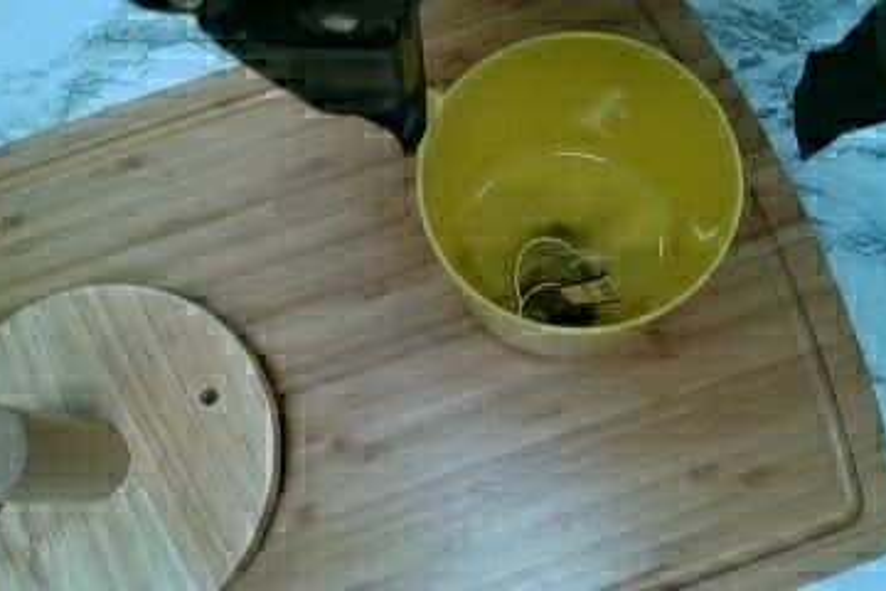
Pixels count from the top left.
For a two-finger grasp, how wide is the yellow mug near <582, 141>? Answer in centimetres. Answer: The breadth of the yellow mug near <582, 141> is about 12.2 centimetres.
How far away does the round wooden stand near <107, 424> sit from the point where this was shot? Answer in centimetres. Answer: The distance from the camera to the round wooden stand near <107, 424> is 29.4 centimetres.
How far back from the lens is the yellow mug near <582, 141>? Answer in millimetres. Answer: The range from the camera to the yellow mug near <582, 141> is 316 millimetres.
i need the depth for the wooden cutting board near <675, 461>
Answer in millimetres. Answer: The wooden cutting board near <675, 461> is at a depth of 304 millimetres.
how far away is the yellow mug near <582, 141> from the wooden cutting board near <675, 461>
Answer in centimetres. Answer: The segment joining the wooden cutting board near <675, 461> and the yellow mug near <582, 141> has a length of 13.6 centimetres.
